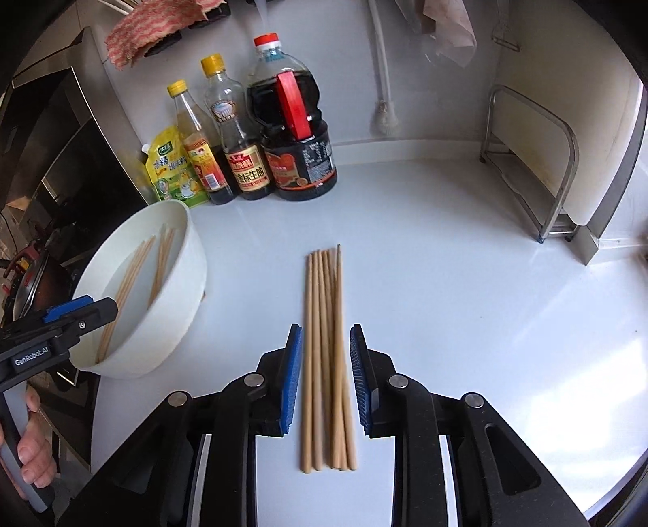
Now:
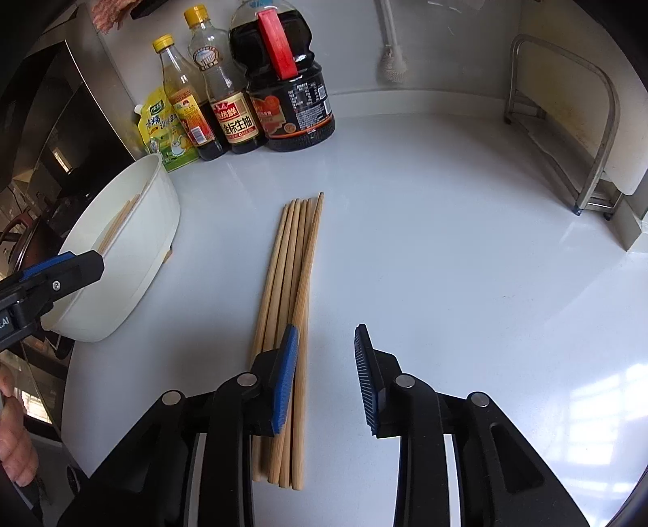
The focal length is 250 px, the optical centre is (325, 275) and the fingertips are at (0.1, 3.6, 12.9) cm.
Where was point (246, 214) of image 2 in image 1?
[272, 262]
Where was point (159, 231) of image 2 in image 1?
[196, 278]
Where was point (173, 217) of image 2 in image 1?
[204, 263]
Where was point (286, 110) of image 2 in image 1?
[299, 166]
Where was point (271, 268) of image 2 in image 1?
[308, 311]
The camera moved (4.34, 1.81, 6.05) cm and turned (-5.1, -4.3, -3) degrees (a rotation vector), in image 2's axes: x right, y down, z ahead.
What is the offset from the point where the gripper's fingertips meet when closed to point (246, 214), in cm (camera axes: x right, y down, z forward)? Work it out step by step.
In image 1: (272, 262)
Lens distortion: too large to triangulate
Depth ≈ 25.2 cm
Right of the camera ≈ -8.5 cm
Down from the camera ≈ -6.6 cm
Offset = (right, down, depth) - fingertips = (-8.5, -6.6, 25.2) - (0.1, 3.6, 12.9) = (-8.6, -10.2, 12.3) cm
Between the fingers? no
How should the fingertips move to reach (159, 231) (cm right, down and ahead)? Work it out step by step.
In image 1: (196, 278)
Lens distortion: too large to triangulate
Depth ≈ 22.0 cm
Right of the camera ≈ -17.7 cm
Down from the camera ≈ -4.7 cm
Offset = (right, down, depth) - fingertips = (-17.7, -4.7, 22.0) - (0.1, 3.6, 12.9) = (-17.8, -8.3, 9.1) cm
Between the fingers? no
